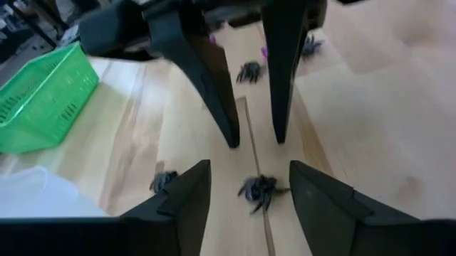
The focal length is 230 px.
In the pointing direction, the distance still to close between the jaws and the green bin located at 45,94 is 16.3 cm.
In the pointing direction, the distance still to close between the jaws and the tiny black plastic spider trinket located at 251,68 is 13.6 cm.
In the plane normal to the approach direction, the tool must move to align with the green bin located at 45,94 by 22.3 cm left and 0.4 cm up.
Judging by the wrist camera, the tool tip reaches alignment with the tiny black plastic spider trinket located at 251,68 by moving up.
